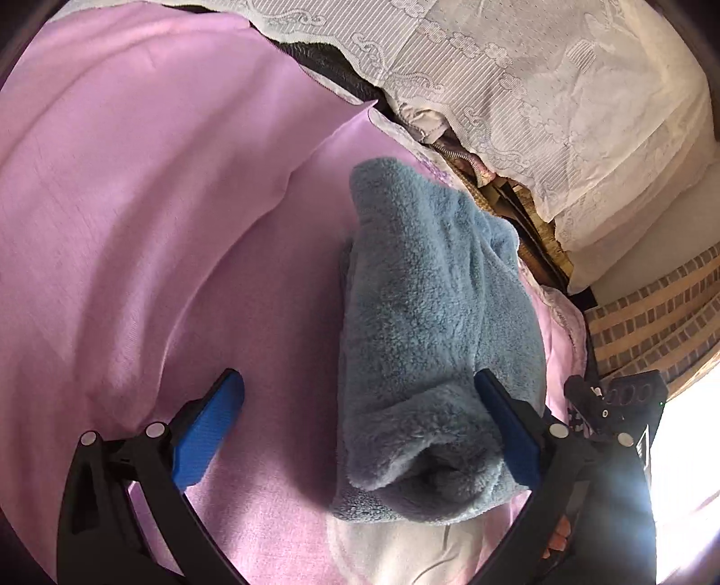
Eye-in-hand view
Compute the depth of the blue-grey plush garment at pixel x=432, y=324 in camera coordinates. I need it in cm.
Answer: 10.1cm
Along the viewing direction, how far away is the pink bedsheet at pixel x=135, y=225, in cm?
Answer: 9.0cm
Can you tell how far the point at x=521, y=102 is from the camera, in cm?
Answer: 32.4cm
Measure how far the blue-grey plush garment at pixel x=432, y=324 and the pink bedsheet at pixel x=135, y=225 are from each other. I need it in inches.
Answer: 5.2in
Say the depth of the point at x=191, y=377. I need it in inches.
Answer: 3.5in
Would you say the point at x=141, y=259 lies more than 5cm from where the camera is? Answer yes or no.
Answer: Yes
